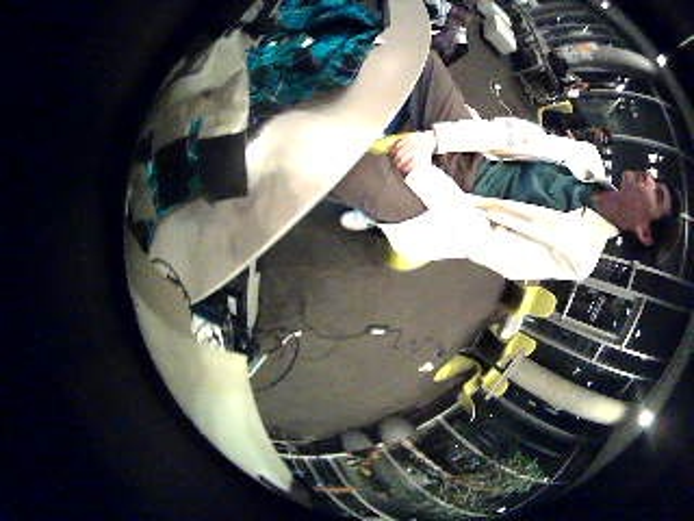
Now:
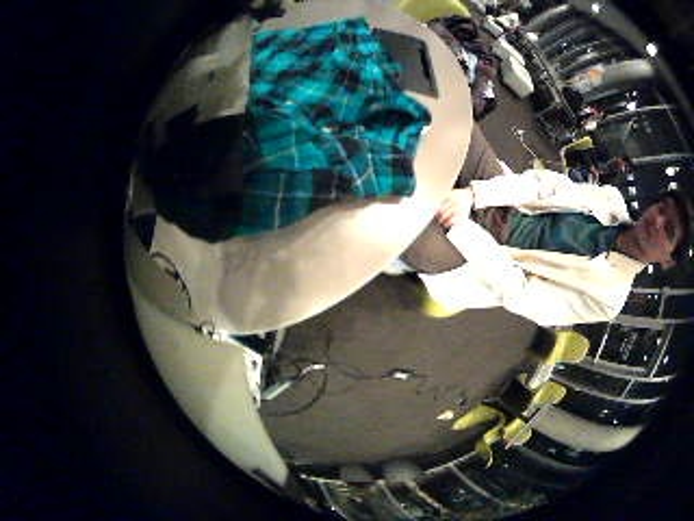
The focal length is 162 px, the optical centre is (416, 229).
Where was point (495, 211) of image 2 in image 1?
[460, 157]
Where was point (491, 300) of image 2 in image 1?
[455, 251]
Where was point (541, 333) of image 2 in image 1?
[507, 285]
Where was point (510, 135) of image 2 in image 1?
[486, 88]
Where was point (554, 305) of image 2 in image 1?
[521, 257]
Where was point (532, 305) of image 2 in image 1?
[498, 256]
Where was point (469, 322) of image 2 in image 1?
[436, 274]
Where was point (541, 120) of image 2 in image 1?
[520, 79]
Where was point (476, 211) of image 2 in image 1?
[438, 156]
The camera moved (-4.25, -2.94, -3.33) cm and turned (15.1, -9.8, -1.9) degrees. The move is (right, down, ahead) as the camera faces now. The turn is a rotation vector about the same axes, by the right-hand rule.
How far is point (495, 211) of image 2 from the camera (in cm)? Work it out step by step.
Match in image 1: (460, 157)
Lens distortion: small
Corrected for the turn = (460, 157) rotated by (-15.1, 9.8, 1.9) degrees = (489, 203)
Parallax in y = 203 − 211 = -8 px, too small to triangulate
Depth by eye ≈ 54.5 cm
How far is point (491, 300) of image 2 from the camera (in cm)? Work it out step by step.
Match in image 1: (455, 251)
Lens distortion: too large to triangulate
Depth by eye ≈ 49.6 cm
